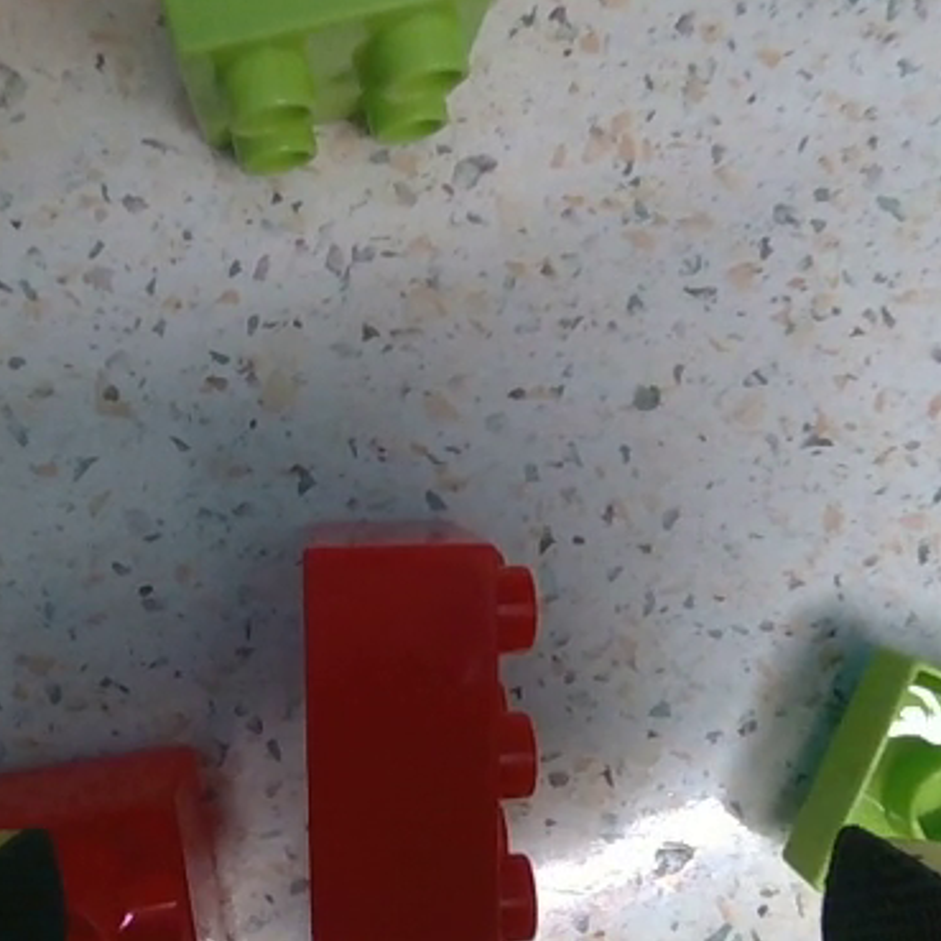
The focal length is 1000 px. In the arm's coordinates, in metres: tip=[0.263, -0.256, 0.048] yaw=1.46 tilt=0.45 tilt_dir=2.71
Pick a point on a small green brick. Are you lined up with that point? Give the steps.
Small green brick: at (314, 19)
Where the gripper would land: (435, 861)
Offset right in the image: about -0.012 m
Offset up in the image: about 0.081 m
Image right, in the arm's axes = (cos(yaw), sin(yaw)) = (cos(1.46), sin(1.46)) = (0.111, 0.994)
Image up, in the arm's axes = (-sin(yaw), cos(yaw)) = (-0.994, 0.111)
Move = offset right * image right + offset up * image up = -0.012 * (0.111, 0.994) + 0.081 * (-0.994, 0.111) = (-0.082, -0.003) m
New position = tip + move = (0.263, -0.256) + (-0.082, -0.003) = (0.181, -0.259) m
Distance to move = sqrt((-0.082)^2 + (-0.003)^2) = 0.082 m
Lined up (within 0.02 m)? 0.082 >= 0.02, so no
